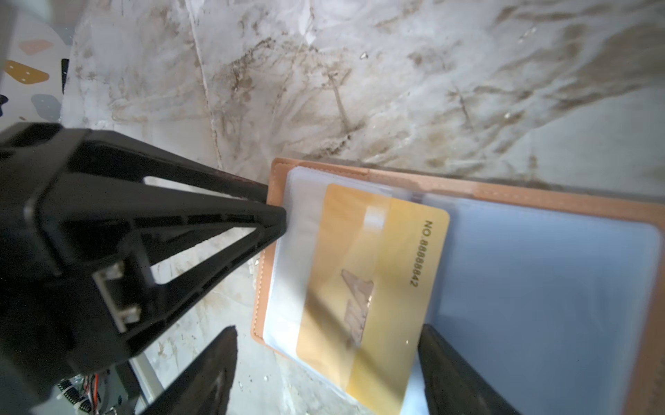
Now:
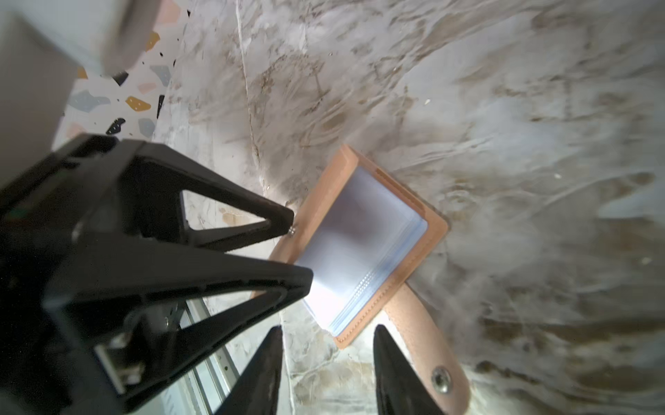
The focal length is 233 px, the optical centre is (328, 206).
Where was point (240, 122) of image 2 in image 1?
[199, 140]
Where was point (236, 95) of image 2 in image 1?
[188, 91]
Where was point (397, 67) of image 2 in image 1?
[513, 112]
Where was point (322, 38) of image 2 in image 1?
[345, 21]
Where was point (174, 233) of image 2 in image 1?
moved
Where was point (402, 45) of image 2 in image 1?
[526, 69]
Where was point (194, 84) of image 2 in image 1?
[113, 56]
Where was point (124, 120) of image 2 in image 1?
[6, 99]
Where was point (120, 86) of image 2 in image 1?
out of view
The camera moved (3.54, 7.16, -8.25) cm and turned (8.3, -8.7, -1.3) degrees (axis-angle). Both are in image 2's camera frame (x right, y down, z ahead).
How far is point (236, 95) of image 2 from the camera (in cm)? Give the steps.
Match in image 1: (188, 91)
Lens distortion: small, but non-square pixels can throw off triangulation
Depth ≈ 29.4 cm
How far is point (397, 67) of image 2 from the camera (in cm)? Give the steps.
Match in image 1: (513, 112)
Lens distortion: small, but non-square pixels can throw off triangulation
Depth ≈ 16.3 cm
